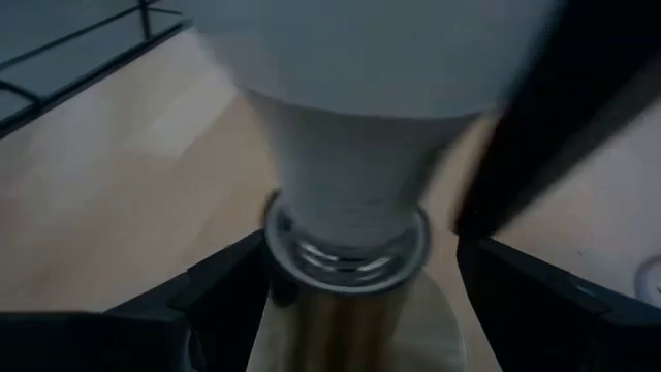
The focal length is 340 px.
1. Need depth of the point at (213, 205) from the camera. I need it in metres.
0.187 metres.
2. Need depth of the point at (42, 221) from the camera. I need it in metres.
0.171 metres.
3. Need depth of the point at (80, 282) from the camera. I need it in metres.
0.149 metres.
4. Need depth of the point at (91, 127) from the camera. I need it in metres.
0.230 metres.
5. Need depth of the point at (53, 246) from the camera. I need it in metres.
0.161 metres.
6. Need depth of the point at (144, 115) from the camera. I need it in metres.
0.244 metres.
